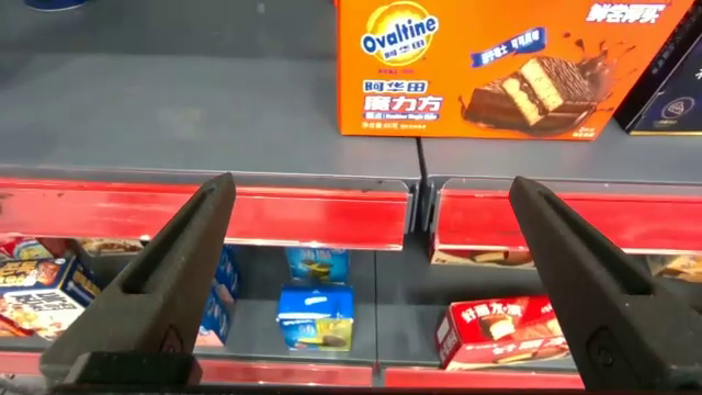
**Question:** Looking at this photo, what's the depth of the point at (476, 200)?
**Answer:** ~23.0 centimetres

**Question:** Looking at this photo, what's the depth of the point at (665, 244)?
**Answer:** ~23.9 centimetres

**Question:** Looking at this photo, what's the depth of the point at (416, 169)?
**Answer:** ~23.9 centimetres

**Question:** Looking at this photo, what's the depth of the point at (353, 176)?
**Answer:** ~23.4 centimetres

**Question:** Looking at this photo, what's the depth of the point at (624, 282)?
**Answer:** ~8.2 centimetres

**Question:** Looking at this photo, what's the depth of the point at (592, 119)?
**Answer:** ~24.0 centimetres

